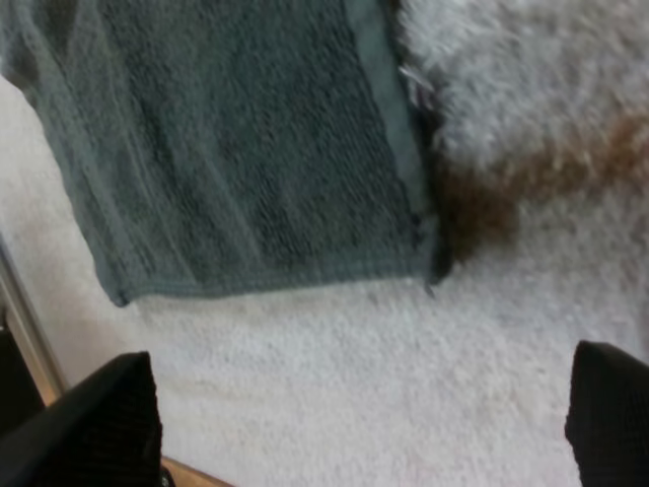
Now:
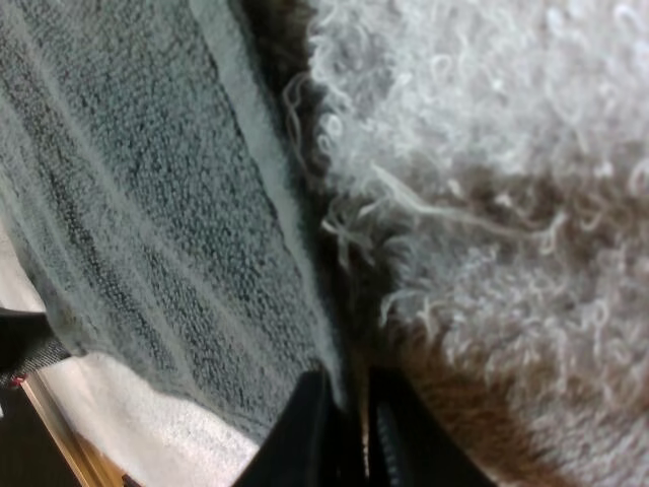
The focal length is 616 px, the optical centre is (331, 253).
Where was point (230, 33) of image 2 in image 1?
out of view
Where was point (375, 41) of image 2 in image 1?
out of view
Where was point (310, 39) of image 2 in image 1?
out of view
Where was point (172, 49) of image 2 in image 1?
out of view
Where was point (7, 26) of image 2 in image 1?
out of view
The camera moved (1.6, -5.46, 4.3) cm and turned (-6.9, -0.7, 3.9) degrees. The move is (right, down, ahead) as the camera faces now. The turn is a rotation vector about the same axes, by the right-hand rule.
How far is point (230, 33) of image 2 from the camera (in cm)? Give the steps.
Same point in image 1: out of view, so can't triangulate
Depth by eye ≈ 9.8 cm
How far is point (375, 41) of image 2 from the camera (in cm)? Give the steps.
Same point in image 1: out of view, so can't triangulate
Depth by eye ≈ 7.9 cm
